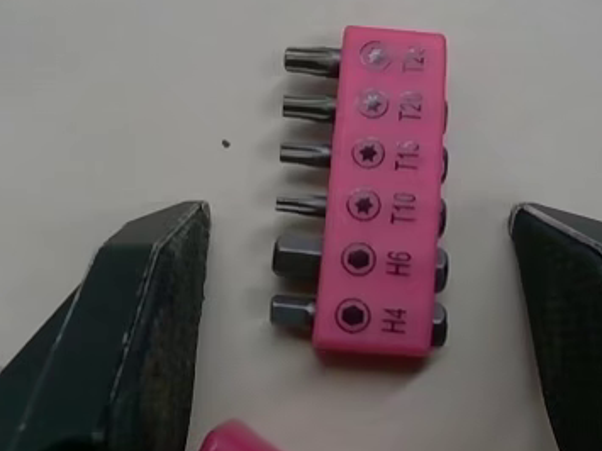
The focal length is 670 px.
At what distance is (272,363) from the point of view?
0.09 m

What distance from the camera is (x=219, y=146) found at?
0.342 feet

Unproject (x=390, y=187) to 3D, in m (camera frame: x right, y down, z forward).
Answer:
(0.012, -0.005, 0.091)

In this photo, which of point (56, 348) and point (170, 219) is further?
point (170, 219)

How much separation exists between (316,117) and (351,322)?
33 mm

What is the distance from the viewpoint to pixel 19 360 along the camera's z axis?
0.07m

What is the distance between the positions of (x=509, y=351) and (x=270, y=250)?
37 millimetres

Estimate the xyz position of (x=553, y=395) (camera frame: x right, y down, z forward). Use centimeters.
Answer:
(3.3, 2.2, 8.6)

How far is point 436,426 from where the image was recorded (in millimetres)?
89

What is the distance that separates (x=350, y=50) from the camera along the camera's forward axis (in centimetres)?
9.7

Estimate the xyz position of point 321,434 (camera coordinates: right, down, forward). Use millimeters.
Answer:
(3, 28, 90)

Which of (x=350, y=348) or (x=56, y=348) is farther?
(x=350, y=348)

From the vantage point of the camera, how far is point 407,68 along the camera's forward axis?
9.6 centimetres

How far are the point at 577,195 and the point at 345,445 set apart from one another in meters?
0.05

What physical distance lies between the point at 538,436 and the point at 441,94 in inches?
1.92

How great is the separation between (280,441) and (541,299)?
41 millimetres

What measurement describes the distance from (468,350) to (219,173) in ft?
0.15

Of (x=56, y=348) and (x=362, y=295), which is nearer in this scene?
(x=56, y=348)

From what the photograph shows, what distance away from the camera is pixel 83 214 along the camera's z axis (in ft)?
0.33

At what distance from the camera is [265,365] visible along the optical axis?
9.3 cm

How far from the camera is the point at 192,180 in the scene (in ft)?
0.34
